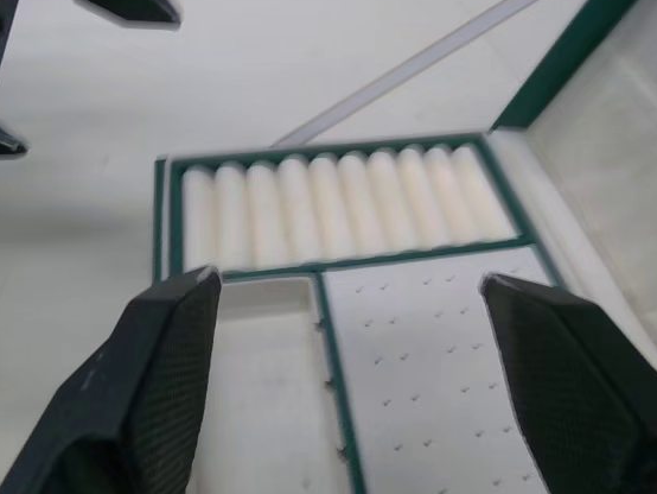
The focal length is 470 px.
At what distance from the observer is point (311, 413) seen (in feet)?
0.554

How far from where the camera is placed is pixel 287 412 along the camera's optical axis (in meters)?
0.170

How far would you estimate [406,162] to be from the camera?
227mm

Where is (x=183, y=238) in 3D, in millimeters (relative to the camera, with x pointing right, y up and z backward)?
(-60, 4, -191)

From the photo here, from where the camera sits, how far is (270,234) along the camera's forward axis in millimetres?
196

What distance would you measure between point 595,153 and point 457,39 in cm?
21.7

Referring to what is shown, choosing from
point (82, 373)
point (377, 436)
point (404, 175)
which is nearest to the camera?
point (82, 373)

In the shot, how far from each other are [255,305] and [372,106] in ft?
0.638

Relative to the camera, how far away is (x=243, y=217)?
0.201m

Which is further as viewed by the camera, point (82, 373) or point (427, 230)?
point (427, 230)

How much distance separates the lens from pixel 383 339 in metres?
0.170

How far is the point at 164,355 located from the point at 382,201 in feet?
0.518

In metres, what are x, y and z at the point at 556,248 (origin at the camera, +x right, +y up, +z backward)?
(0.099, -0.001, -0.204)

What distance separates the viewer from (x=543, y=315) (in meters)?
0.077

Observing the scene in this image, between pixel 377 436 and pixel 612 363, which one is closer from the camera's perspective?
pixel 612 363

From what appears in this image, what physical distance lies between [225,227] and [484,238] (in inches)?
4.42

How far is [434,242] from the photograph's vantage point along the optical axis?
7.82 inches

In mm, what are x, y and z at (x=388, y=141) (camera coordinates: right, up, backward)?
(29, 51, -229)

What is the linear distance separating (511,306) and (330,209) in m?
0.122

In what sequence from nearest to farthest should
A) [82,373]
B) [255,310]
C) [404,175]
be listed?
1. [82,373]
2. [255,310]
3. [404,175]

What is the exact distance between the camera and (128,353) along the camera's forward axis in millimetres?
63

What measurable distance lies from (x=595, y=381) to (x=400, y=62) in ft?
1.106

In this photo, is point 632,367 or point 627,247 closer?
point 632,367
